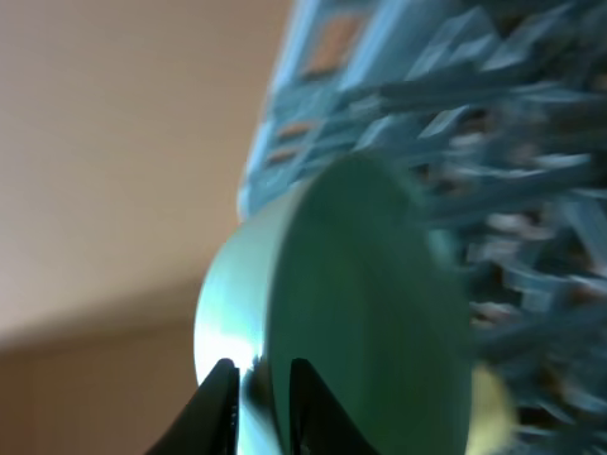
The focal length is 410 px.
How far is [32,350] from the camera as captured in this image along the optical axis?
104.8cm

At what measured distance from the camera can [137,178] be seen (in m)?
0.575

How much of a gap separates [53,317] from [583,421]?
1.231 m

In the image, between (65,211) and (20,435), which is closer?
(65,211)

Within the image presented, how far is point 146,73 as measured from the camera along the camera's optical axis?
15.51 inches

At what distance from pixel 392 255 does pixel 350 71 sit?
0.123 m

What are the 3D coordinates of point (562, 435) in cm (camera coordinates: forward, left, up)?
(20.5, -12.1, -9.8)

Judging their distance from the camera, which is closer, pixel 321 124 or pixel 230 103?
pixel 321 124

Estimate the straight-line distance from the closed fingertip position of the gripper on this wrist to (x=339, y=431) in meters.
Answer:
0.036

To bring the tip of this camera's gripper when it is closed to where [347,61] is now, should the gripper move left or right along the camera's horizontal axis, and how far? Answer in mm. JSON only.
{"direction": "right", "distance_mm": 33}

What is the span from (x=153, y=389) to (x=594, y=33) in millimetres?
1189

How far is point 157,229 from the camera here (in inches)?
30.45

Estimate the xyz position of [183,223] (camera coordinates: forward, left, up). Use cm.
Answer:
(78.1, 23.3, 0.9)

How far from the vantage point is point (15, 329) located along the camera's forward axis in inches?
42.61

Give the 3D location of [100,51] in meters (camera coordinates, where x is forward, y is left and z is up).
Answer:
(0.350, 0.182, 0.159)

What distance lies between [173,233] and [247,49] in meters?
0.491

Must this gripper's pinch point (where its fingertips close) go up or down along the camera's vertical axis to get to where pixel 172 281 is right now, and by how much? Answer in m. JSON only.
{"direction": "down", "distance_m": 0.120}

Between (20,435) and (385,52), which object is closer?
(385,52)

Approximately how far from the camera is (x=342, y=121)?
0.950 ft

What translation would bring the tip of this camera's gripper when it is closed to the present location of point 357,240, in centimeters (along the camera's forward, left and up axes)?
(7.0, -3.0, 2.9)

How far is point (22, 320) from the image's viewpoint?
1.035 meters

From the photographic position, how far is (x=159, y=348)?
1.148 meters

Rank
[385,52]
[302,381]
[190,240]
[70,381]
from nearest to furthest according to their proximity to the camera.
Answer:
[302,381] → [385,52] → [190,240] → [70,381]

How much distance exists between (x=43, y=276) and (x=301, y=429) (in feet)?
3.020

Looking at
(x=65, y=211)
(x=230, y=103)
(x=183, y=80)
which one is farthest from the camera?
(x=65, y=211)

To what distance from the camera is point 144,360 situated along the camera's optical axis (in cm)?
112.3

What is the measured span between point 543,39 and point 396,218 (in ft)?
0.342
